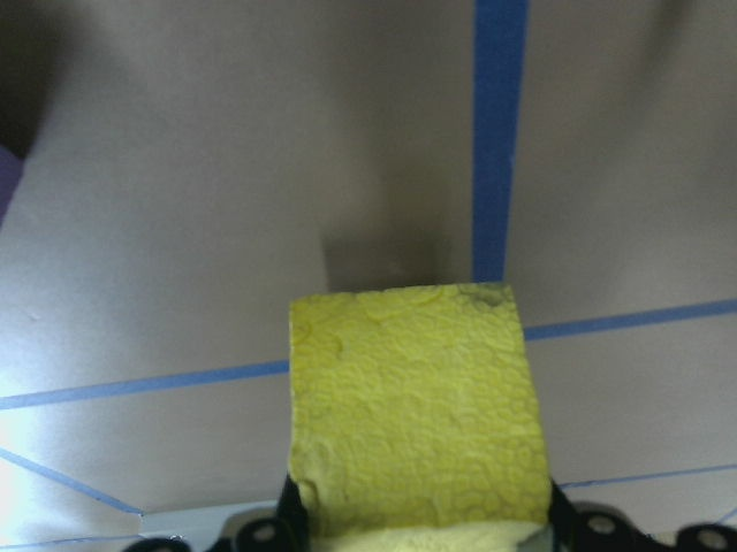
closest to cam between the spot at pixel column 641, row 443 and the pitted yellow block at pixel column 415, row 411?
the pitted yellow block at pixel column 415, row 411
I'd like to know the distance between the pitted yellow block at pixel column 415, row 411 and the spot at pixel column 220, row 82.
roughly 8.7 cm
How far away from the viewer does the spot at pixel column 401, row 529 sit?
roughly 11.6 cm
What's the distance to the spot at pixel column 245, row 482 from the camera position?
roughly 35.0 cm
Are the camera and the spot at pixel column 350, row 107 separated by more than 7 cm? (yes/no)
yes
